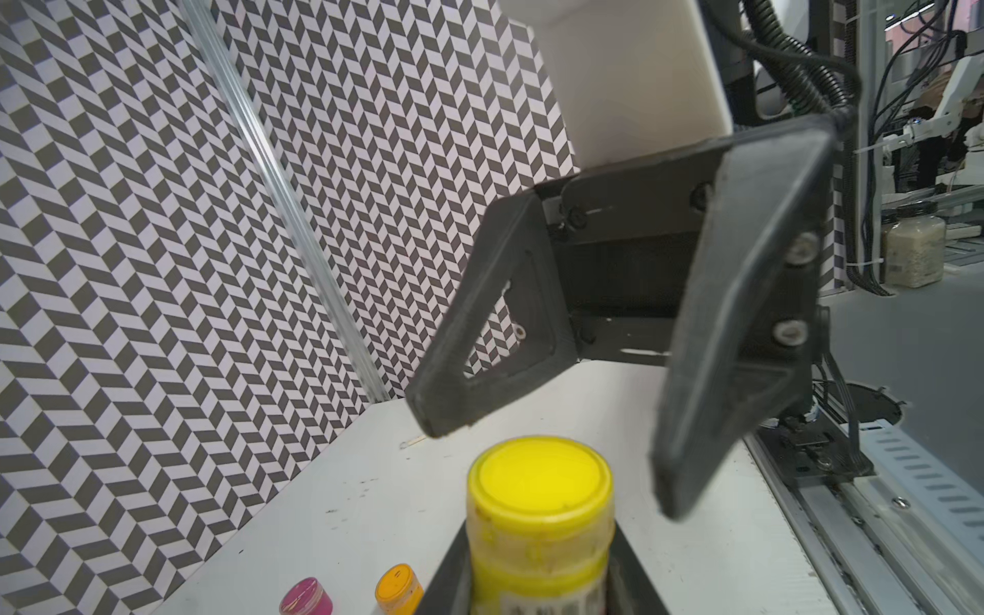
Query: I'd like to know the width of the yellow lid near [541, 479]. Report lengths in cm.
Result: That'd be about 3 centimetres.
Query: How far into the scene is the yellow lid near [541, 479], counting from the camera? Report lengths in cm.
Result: That's 7 centimetres.
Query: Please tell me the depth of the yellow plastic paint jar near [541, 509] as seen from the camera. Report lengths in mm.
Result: Its depth is about 65 millimetres.
